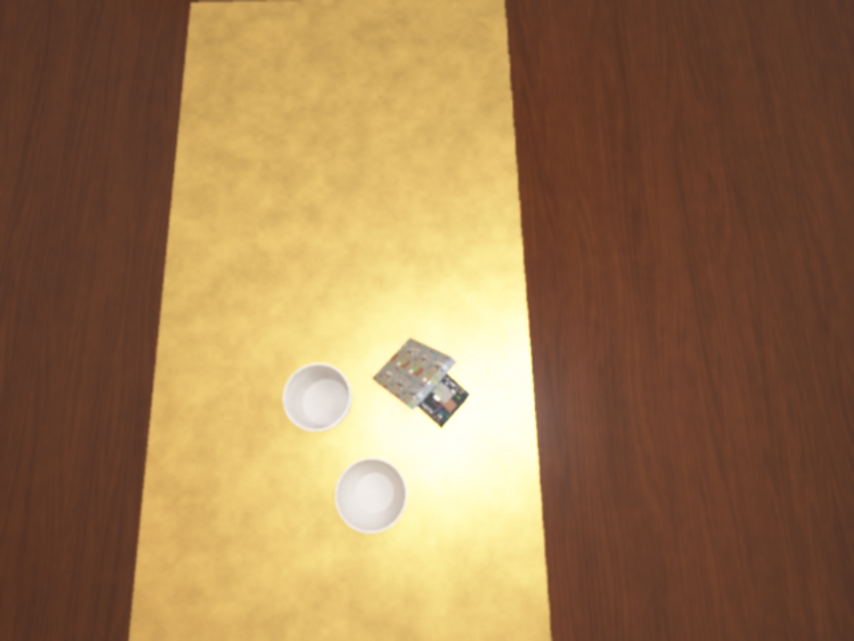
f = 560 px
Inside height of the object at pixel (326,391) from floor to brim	9.7 cm
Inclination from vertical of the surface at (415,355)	33°
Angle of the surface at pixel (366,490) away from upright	90°
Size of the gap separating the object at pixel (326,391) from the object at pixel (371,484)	7.4 cm
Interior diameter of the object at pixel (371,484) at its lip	12.5 cm
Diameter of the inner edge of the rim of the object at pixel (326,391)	11.9 cm
